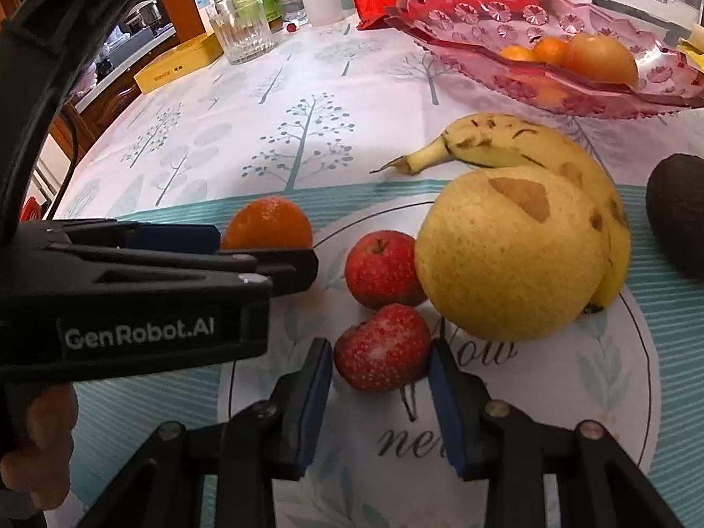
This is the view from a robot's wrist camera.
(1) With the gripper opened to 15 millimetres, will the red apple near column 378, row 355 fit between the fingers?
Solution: nope
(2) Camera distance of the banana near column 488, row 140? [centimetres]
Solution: I'd estimate 16.4 centimetres.
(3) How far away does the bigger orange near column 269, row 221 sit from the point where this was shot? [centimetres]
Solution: Roughly 13.7 centimetres from the viewpoint.
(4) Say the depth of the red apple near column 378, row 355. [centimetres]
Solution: Looks like 10.1 centimetres.
